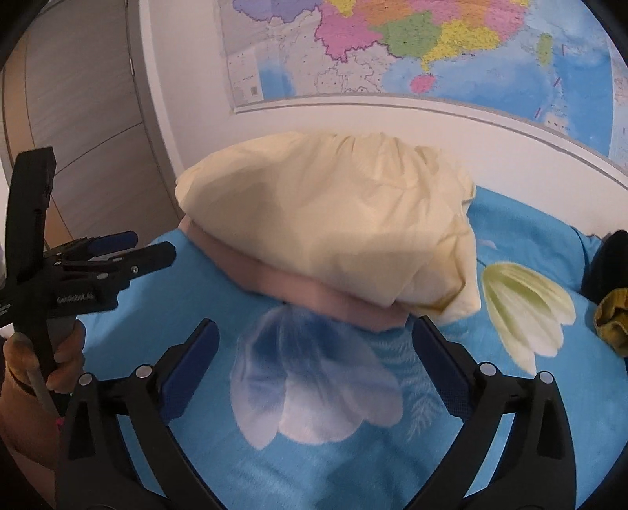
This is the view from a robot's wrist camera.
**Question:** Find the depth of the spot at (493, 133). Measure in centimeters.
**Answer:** about 19.1 cm

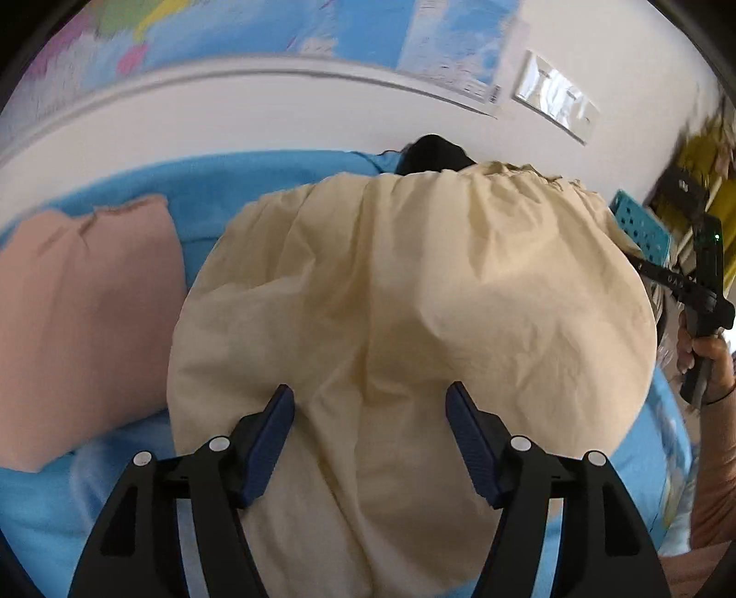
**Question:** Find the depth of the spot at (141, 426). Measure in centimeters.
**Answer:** about 10.7 cm

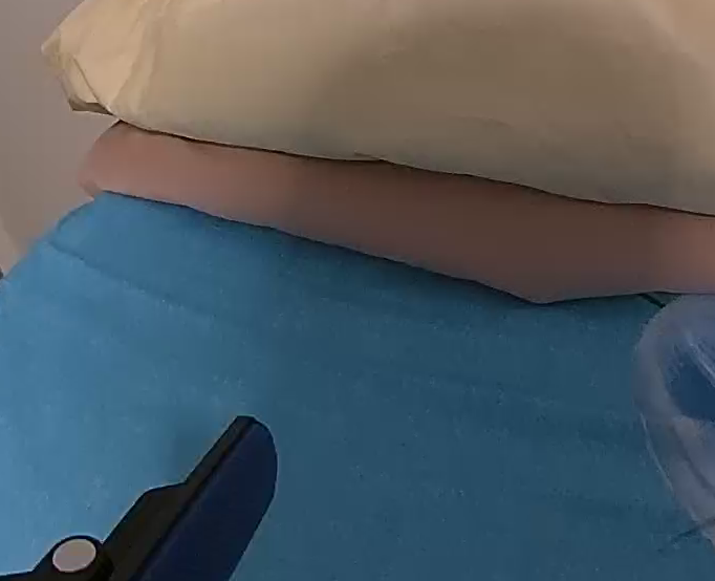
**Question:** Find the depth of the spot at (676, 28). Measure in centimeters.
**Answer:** about 18.8 cm

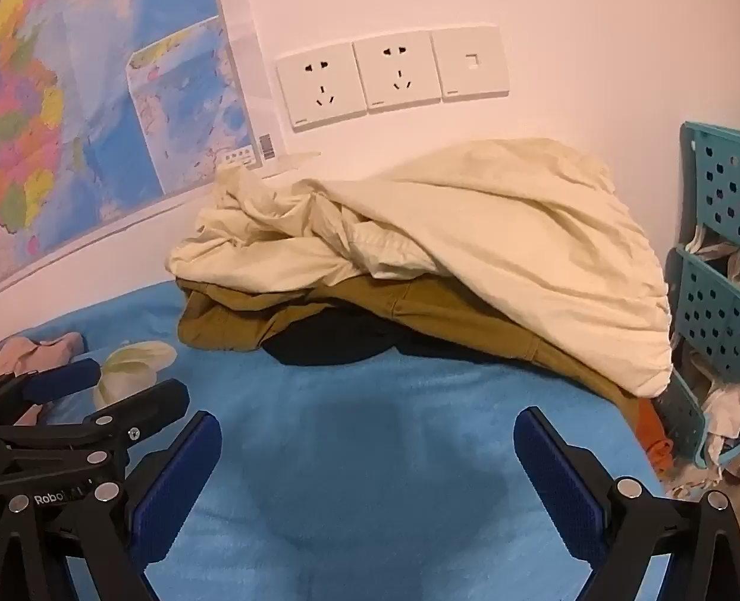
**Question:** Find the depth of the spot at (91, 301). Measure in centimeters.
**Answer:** about 40.0 cm

